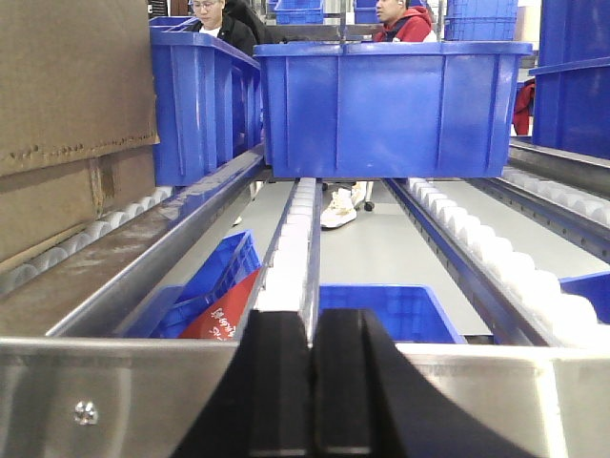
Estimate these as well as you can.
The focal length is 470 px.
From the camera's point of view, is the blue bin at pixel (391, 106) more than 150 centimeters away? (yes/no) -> No
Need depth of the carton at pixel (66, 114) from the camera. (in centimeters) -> 34.2 centimeters
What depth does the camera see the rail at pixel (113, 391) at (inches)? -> 6.4 inches
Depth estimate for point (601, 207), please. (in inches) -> 19.0 inches
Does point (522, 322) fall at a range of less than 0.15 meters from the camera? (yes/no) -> No
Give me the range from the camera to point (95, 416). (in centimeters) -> 15.9 centimeters
